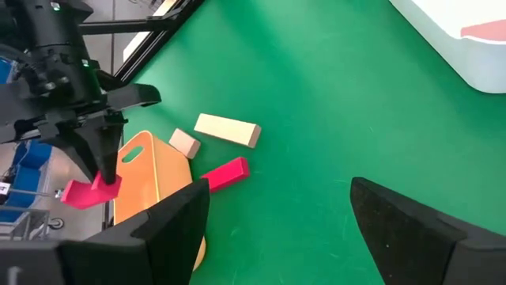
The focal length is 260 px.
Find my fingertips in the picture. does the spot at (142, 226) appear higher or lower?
Lower.

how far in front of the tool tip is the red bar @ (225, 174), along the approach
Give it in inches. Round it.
8 in.

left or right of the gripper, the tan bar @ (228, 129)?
Left.

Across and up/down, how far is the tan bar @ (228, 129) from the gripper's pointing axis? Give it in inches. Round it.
2 in left, 2 in down.

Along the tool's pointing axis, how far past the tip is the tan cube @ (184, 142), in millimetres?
282 mm.

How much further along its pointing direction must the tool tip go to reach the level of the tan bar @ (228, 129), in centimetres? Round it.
24 cm.

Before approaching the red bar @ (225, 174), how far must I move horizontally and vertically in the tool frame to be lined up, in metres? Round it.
0.05 m left, 0.10 m down.

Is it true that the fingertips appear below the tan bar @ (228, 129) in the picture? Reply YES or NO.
YES.

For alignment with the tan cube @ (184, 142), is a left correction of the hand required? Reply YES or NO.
YES.

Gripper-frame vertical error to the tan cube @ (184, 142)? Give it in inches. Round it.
3 in down.

